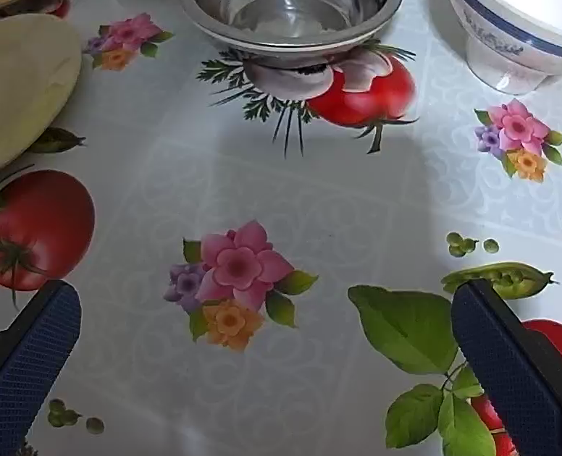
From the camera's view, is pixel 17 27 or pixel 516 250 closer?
pixel 516 250

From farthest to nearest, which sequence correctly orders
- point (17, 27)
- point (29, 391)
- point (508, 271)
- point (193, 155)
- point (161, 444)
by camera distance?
point (17, 27), point (193, 155), point (508, 271), point (161, 444), point (29, 391)

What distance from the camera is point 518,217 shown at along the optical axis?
19.8 cm

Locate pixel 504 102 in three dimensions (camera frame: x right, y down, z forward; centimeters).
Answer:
(13.2, -6.9, 23.0)

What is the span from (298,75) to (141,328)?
15.7cm

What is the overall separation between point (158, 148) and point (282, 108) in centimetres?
6.8

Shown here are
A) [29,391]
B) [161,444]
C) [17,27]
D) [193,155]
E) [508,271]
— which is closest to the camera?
[29,391]

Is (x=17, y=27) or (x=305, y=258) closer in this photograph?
(x=305, y=258)

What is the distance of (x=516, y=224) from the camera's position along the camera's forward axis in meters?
0.20

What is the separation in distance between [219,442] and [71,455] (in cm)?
6.1

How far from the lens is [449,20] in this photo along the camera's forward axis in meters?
0.26

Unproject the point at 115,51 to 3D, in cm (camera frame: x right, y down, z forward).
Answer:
(-10.4, -10.8, 25.0)

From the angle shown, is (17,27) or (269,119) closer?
(269,119)

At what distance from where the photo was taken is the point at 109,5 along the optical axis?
0.897 feet

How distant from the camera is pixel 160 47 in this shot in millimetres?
250

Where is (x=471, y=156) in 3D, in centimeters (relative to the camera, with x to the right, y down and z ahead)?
(9.8, -3.4, 21.3)

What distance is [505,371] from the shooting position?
0.08 m

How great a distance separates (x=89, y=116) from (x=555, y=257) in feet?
0.84

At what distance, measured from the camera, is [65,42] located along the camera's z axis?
23.8 centimetres

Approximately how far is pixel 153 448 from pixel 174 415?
16 mm

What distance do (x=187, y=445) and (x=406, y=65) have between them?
0.23 m

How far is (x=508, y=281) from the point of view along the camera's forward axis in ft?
0.60

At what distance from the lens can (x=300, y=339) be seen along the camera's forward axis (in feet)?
0.58
